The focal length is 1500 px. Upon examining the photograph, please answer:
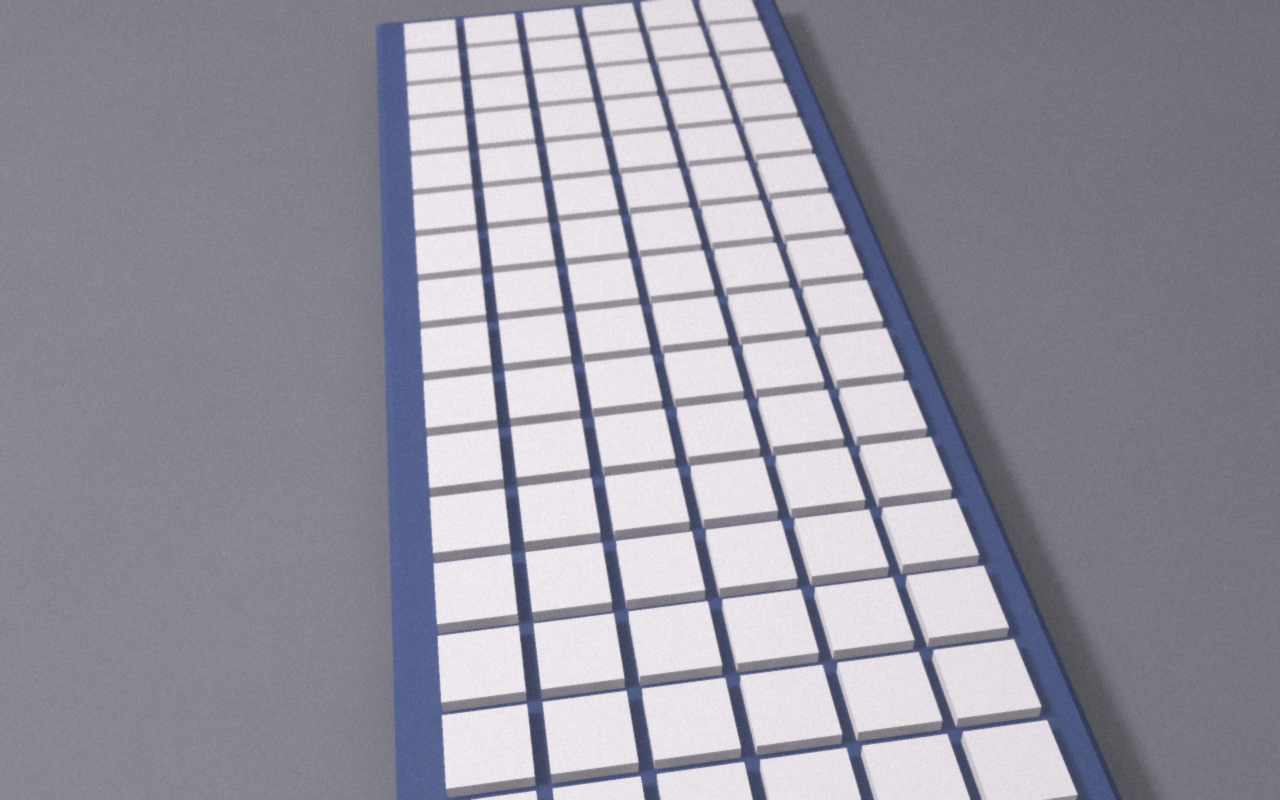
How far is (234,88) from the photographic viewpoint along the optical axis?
482mm

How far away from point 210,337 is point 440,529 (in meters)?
0.111

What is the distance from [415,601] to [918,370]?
0.428ft

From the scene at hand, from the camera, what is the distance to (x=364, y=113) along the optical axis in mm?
469

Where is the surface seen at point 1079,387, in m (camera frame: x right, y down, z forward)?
(0.108, -0.003, 0.368)

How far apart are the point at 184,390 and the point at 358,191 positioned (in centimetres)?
9.1

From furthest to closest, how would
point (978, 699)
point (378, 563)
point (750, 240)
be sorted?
1. point (750, 240)
2. point (378, 563)
3. point (978, 699)

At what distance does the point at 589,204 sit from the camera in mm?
401

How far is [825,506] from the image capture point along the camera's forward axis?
31.9cm

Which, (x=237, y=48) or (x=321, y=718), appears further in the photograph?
(x=237, y=48)

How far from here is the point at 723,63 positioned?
1.484ft

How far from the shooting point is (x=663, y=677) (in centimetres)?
28.8

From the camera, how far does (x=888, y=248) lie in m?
0.411

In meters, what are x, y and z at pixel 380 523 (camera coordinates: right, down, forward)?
(-0.059, 0.028, 0.341)

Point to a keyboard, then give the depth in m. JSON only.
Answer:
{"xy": [677, 441], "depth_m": 0.338}

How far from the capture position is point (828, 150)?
42.2 cm

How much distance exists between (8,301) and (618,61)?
7.40 inches

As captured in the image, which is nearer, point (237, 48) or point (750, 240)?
point (750, 240)
